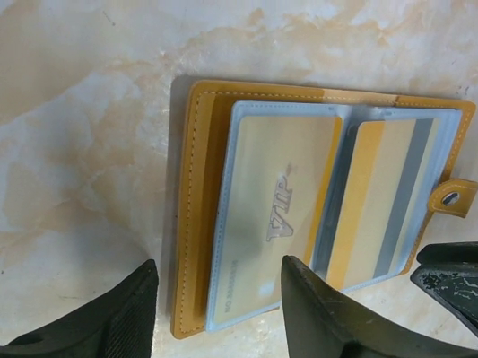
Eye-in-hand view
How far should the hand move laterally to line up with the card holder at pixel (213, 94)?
left by 0.1 in

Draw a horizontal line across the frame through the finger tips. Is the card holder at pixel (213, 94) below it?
no

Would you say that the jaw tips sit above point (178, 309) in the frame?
yes

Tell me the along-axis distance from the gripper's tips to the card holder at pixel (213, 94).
approximately 1.4 in

